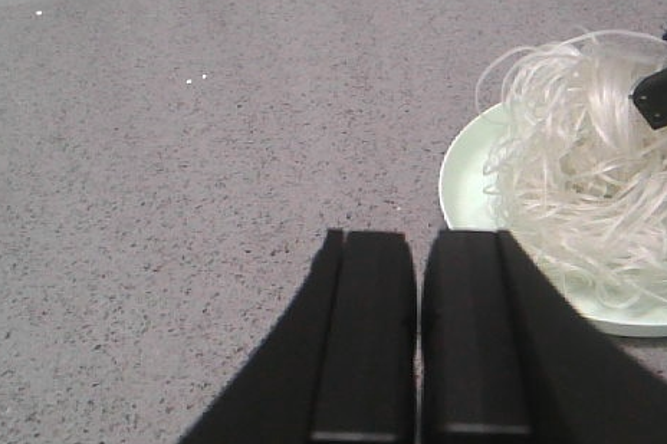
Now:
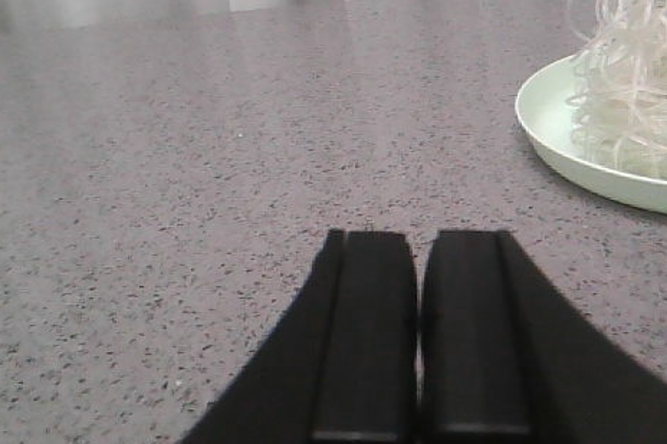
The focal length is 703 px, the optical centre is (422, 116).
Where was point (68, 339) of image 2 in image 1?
out of view
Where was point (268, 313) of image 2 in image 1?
out of view
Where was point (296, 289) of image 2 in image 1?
hidden
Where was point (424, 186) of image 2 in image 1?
hidden
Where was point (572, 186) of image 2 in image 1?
hidden
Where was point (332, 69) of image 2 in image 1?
[252, 92]
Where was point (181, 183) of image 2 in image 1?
[107, 271]
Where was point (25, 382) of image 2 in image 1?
out of view
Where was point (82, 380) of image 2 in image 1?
out of view
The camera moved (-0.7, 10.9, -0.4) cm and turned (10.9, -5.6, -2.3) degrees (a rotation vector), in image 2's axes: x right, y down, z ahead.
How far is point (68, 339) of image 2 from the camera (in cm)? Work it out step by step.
Match in image 1: out of view, so can't triangulate
Depth by eye ≈ 25.4 cm
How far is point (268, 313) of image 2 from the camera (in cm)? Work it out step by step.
Match in image 1: out of view, so can't triangulate
Depth by eye ≈ 25.6 cm
